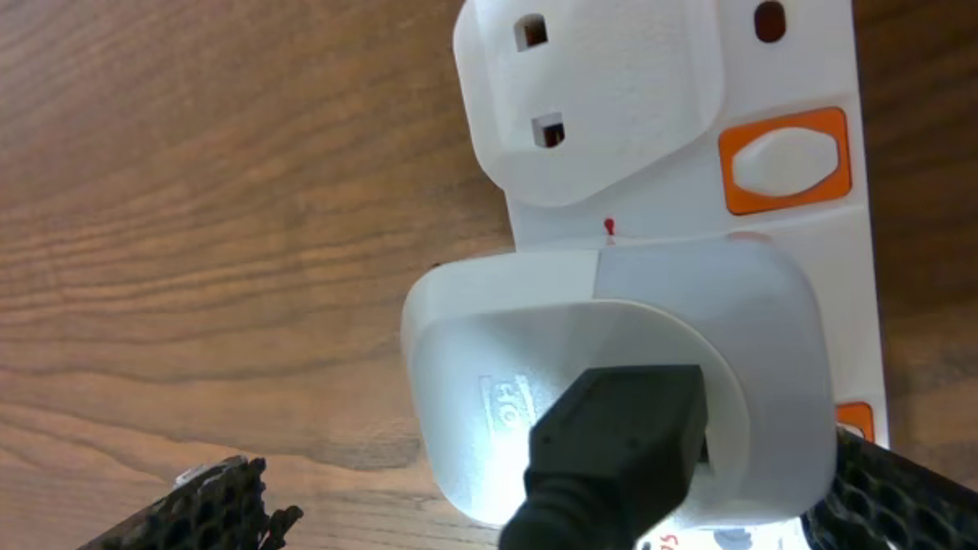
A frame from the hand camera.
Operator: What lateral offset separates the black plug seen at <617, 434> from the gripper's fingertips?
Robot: right by 0.012 metres
